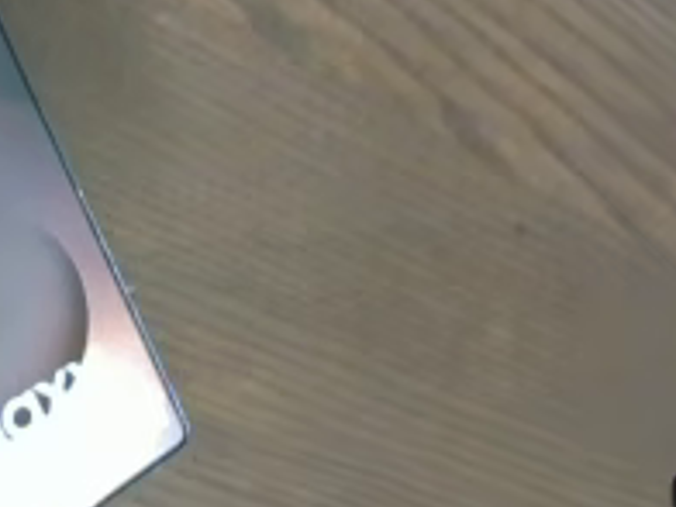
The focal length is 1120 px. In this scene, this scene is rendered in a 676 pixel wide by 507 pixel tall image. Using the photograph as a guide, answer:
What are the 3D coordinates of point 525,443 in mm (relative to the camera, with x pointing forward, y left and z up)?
(403, -61, -63)

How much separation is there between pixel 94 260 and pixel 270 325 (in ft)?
0.22

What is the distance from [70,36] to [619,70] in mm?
232

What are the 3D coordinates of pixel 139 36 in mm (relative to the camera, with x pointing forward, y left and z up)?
(301, 55, 60)

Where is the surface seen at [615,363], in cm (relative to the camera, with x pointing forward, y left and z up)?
(43.5, -9.7, -3.9)

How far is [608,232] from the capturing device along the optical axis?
1.421 ft

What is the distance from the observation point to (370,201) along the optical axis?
0.36 metres

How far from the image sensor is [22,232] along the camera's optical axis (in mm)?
269

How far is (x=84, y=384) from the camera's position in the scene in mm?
283

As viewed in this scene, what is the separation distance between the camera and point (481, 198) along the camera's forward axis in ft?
1.28

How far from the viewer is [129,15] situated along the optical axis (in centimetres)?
29.9

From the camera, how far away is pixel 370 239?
357 mm

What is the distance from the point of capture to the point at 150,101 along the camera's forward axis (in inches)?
11.94

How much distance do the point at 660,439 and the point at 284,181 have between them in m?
0.20

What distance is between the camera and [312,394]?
1.120ft
